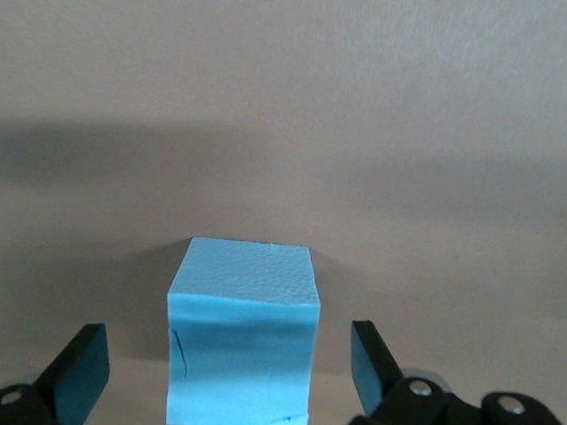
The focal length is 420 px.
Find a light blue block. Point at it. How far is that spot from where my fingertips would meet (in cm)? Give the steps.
Where the fingertips would meet: pixel (230, 332), depth ≈ 16.4 cm
Light blue block: pixel (241, 298), depth ≈ 14.8 cm
Forward = object depth - fingertip depth = 14.8 - 16.4 = -1.6 cm
Right of the fingertips ≈ 0.5 cm
Down from the fingertips ≈ -1.8 cm
Total distance = √(forward² + right² + down²) = √((-1.6)² + 0.5² + (-1.8)²) = 2.5 cm
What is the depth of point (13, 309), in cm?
21.9
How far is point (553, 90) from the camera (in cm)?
19.1
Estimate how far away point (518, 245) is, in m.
0.208
